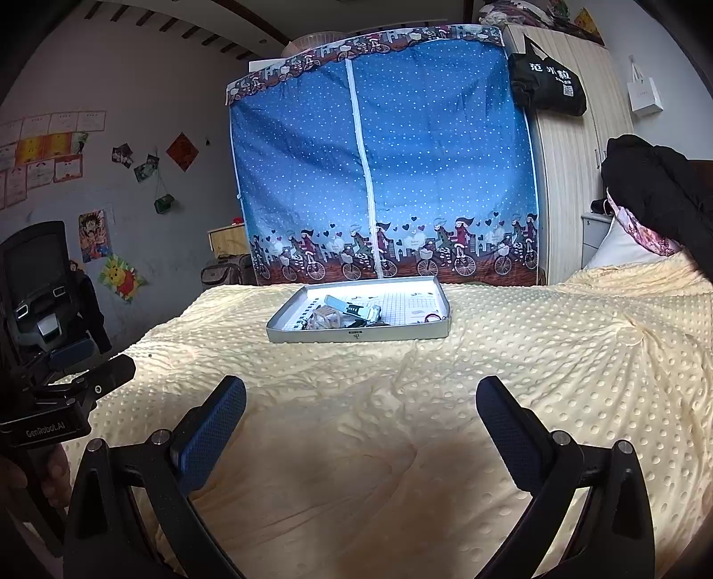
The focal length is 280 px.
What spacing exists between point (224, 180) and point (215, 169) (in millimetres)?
183

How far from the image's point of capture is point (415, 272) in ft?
4.05

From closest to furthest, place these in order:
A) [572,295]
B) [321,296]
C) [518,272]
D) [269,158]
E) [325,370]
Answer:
[325,370] < [572,295] < [321,296] < [518,272] < [269,158]

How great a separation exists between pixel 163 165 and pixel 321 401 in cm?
275.1

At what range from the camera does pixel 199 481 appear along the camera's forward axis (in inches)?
2.39

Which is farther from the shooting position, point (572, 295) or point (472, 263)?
point (472, 263)

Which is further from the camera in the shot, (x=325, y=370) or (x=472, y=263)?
(x=472, y=263)

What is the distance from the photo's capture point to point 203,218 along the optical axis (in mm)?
2441

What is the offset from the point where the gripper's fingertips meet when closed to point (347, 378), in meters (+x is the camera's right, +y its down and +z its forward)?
(-0.017, 0.076, 0.256)

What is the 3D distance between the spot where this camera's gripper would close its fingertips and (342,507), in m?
0.14

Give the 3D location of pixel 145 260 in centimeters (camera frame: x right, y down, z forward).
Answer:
(-181.9, -34.0, 180.9)

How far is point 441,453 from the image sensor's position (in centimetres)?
22.2

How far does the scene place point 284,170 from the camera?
1.27 m

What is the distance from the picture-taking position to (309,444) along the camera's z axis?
246 mm

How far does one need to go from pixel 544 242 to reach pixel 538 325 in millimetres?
986

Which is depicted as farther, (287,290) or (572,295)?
(287,290)

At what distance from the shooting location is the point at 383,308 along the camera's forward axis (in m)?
0.60

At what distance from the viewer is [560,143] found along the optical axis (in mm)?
868

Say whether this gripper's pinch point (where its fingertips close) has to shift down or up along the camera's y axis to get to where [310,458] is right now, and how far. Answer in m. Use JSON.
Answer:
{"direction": "down", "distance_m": 0.115}

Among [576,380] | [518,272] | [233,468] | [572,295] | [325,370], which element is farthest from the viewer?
[518,272]

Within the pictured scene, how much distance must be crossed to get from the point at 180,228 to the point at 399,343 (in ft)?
8.44

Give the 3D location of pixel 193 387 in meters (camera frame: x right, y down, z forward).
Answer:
(-0.243, 0.128, 0.336)

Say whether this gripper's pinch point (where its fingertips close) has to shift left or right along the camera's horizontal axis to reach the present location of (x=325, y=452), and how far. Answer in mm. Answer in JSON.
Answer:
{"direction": "left", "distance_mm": 33}

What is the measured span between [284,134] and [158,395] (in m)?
1.35

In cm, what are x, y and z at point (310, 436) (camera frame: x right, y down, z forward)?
(-5.0, 14.1, 25.8)

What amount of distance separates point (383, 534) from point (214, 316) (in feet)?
2.40

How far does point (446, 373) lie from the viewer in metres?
0.36
